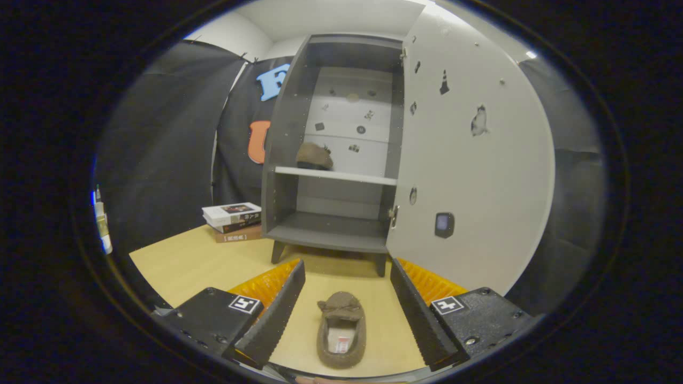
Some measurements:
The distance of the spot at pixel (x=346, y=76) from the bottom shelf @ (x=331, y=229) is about 78.3 cm.
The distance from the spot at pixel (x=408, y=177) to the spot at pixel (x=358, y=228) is 27.0 cm.
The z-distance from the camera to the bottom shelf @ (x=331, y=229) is 52.3 cm.
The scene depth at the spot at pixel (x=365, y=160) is 68.8 cm.
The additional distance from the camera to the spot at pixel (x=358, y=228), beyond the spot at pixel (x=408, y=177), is 18.7 cm.
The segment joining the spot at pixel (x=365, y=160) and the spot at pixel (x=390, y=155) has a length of 10.8 cm.
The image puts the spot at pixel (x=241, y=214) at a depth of 60.4 cm.
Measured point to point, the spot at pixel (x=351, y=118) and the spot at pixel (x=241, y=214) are 63.0 cm apart.
